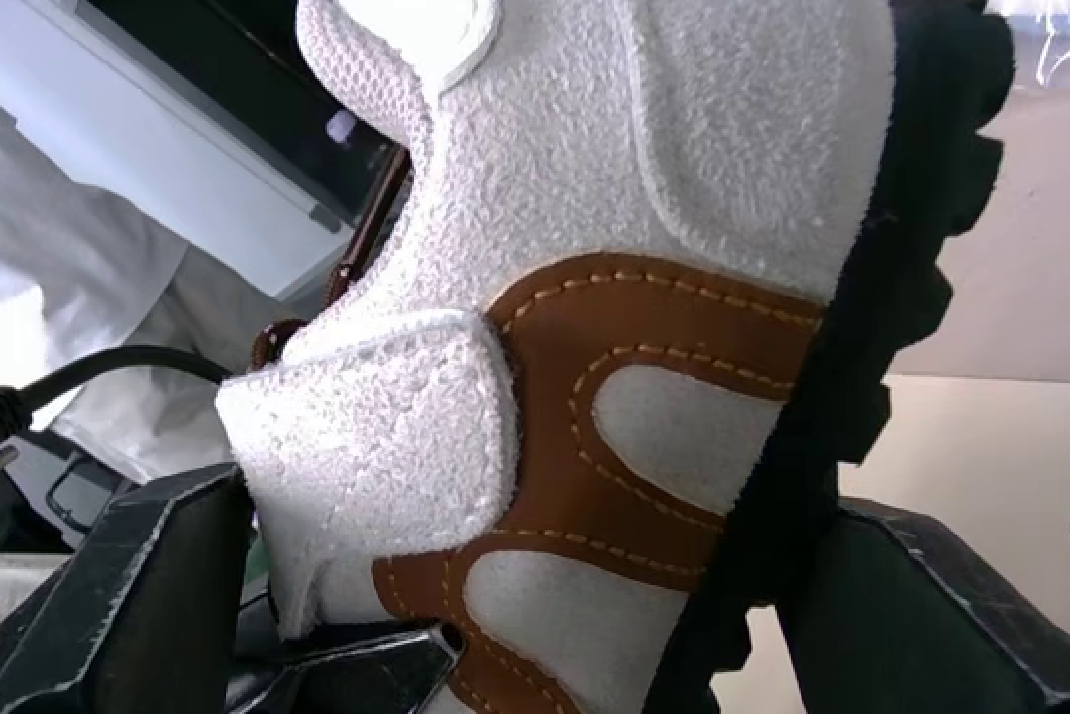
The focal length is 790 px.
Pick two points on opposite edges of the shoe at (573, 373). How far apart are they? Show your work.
Real size ≈ 6.3 cm
Edges: (315, 321), (876, 435)
Size in the image = √((876 − 315)² + (435 − 321)²) = 572 px
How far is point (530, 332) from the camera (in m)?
0.08
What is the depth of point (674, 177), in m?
0.07
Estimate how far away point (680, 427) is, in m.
0.08
